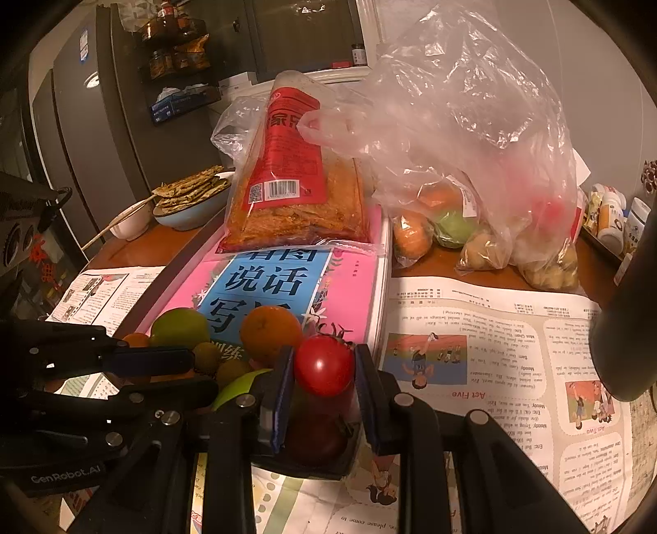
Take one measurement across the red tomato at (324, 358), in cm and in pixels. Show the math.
Actual size ≈ 2.9 cm
Opposite edges: (324, 334), (324, 397)
Apparent size = 397 - 334 = 63 px
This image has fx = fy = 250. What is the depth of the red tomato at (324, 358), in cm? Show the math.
Depth = focal length * actual size / apparent size = 250 * 2.9 / 63 = 11.5 cm
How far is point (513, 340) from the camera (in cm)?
15.9
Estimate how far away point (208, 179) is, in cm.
40.1
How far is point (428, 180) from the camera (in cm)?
20.3
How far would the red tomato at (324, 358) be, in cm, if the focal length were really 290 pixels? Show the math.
Depth = focal length * actual size / apparent size = 290 * 2.9 / 63 = 13.3 cm
